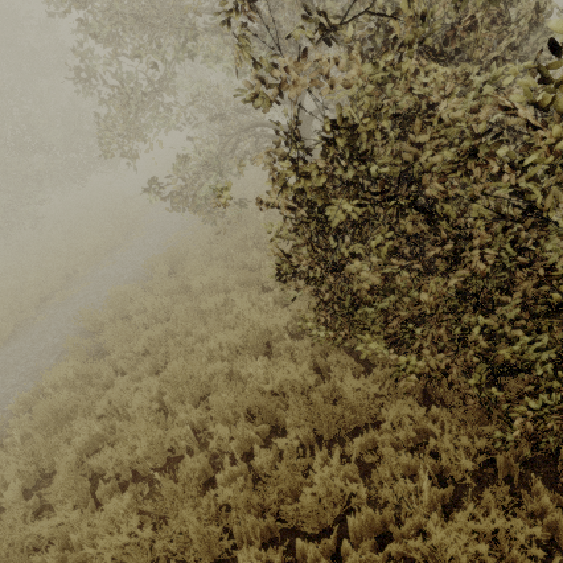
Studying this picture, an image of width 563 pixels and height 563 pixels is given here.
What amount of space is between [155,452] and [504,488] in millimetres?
4174

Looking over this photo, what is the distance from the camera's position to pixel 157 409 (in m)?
6.16

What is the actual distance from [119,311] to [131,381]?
141 inches

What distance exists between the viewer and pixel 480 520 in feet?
11.1

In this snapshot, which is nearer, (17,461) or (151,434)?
(151,434)

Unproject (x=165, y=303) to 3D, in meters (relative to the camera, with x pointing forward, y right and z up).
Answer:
(9.33, -2.49, -0.53)

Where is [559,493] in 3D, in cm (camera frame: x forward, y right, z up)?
(357, 259, -198)

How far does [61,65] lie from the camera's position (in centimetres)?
2332

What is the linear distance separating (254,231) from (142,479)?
24.2 feet

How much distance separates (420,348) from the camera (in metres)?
3.59

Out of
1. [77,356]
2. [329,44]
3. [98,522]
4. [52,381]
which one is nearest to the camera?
[329,44]

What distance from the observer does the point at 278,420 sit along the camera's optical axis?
18.1 ft

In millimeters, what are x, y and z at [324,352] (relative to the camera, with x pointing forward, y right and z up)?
(6450, 674, -1127)

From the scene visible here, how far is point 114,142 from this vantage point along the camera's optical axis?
1094cm

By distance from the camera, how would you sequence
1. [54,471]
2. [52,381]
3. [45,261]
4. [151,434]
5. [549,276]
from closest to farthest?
1. [549,276]
2. [151,434]
3. [54,471]
4. [52,381]
5. [45,261]

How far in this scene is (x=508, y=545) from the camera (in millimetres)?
3300

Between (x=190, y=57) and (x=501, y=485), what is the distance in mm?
8157

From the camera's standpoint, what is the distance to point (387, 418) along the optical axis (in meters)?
4.53

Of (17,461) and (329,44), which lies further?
(17,461)

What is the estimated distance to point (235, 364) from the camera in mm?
6619

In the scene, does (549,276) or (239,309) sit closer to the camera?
(549,276)

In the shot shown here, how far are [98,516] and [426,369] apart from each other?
382 centimetres

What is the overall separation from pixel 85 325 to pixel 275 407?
250 inches
